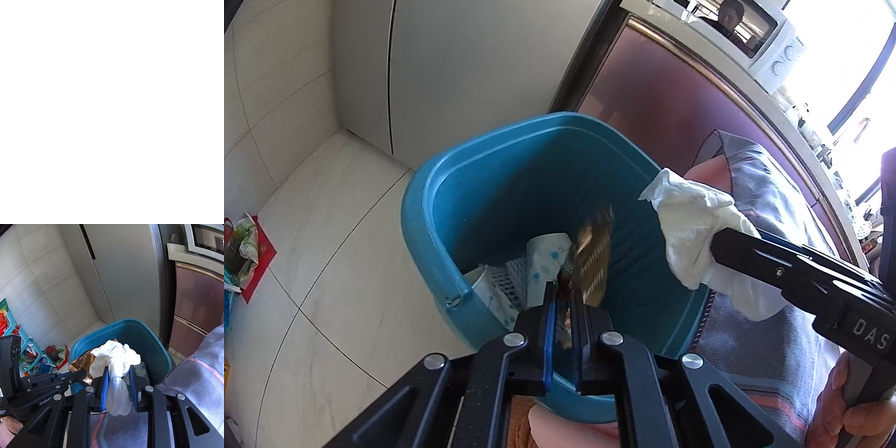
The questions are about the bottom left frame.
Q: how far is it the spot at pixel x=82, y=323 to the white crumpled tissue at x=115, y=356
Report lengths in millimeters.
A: 1319 mm
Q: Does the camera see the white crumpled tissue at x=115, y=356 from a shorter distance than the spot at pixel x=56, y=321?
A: yes
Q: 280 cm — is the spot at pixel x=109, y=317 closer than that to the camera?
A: yes
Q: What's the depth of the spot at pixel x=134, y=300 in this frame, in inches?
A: 25.0 in
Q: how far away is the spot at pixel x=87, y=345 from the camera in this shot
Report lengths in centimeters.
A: 28.5 cm
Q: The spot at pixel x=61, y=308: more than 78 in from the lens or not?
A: no
